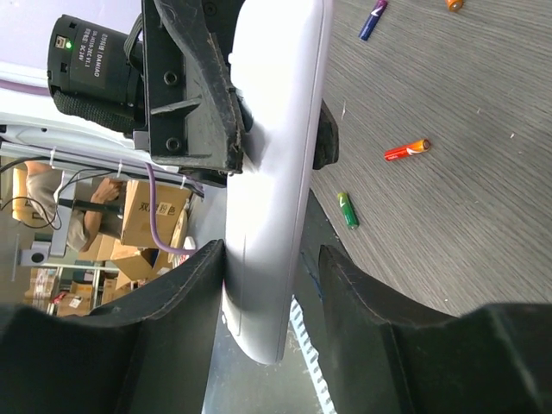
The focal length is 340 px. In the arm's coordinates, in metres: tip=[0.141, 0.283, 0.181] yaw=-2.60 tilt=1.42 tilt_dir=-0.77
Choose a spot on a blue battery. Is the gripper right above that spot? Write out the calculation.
Blue battery: pixel (366, 29)
Spot straight below the gripper: (485, 281)
Offset right in the image ≈ -0.054 m
Offset up in the image ≈ 0.281 m
Image right, in the arm's axes = (cos(yaw), sin(yaw)) = (cos(-2.60), sin(-2.60)) = (-0.857, -0.516)
Image up, in the arm's axes = (-sin(yaw), cos(yaw)) = (0.516, -0.857)
Move = offset right * image right + offset up * image up = -0.054 * (-0.857, -0.516) + 0.281 * (0.516, -0.857) = (0.191, -0.213) m
Target = tip + move = (0.141, 0.283) + (0.191, -0.213) = (0.332, 0.070) m
Length of the move = sqrt(0.191^2 + (-0.213)^2) = 0.286 m
Lined up (within 0.02 m)? 0.286 >= 0.02, so no
